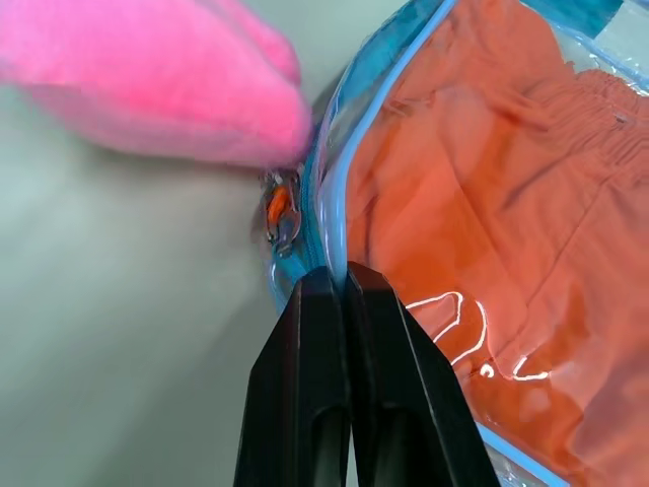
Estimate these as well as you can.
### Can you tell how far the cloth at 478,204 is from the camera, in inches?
About 5.1 in

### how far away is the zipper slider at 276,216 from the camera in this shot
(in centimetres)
About 12.1 cm

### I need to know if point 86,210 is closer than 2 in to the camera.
No

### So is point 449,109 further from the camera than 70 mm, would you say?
Yes

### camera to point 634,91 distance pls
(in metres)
About 0.176 m

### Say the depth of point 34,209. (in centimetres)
About 14.6 cm

